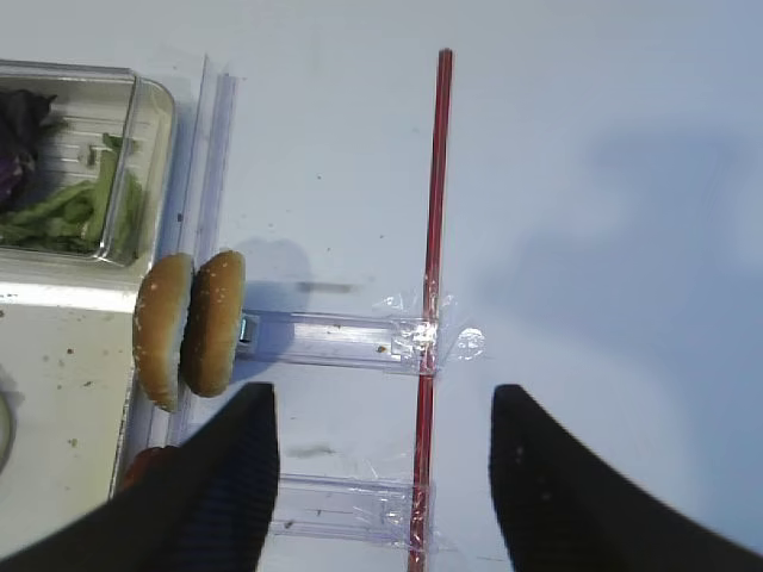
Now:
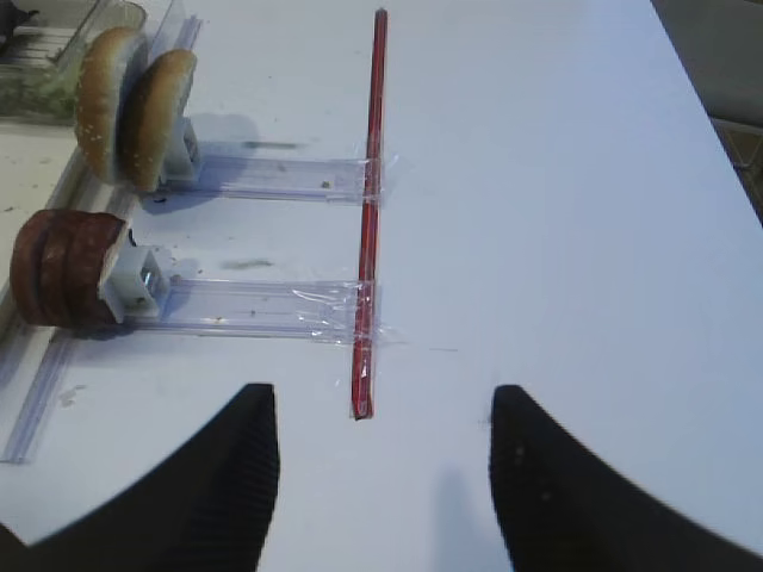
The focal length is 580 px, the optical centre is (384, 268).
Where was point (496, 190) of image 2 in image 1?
[560, 353]
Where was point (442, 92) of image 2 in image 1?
[512, 198]
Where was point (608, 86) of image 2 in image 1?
[713, 183]
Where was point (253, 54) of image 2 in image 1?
[298, 138]
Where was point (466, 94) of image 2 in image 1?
[540, 201]
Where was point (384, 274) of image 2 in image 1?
[438, 468]
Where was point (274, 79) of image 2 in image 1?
[324, 181]
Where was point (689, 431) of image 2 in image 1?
out of view
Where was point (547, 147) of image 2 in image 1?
[624, 288]
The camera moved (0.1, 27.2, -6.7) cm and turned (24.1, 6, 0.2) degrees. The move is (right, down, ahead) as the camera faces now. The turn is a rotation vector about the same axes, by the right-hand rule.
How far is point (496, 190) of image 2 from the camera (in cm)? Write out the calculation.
In image 1: (560, 353)
Lens distortion: small
With the camera's turn undone = (560, 353) rotated by (-24.1, -6, -0.2) degrees = (519, 629)
Parallax in y = 629 - 190 = 439 px
Pixels from centre = 629 - 268 = 361 px
Depth = (focal length * move down - pixels from centre * move ahead) / parallax = (580 * 27.2 - 361 * (-6.7)) / 439 = (15776 - (-2418.7)) / 439 = 18194.7 / 439 = 41.4 cm
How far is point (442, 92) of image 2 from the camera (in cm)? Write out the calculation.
In image 1: (512, 198)
Lens distortion: small
With the camera's turn undone = (512, 198) rotated by (-24.1, -6, -0.2) degrees = (453, 447)
Parallax in y = 447 - 92 = 355 px
Pixels from centre = 447 - 268 = 179 px
Depth = (focal length * move down - pixels from centre * move ahead) / parallax = (580 * 27.2 - 179 * (-6.7)) / 355 = (15776 - (-1199.3)) / 355 = 16975.3 / 355 = 47.8 cm
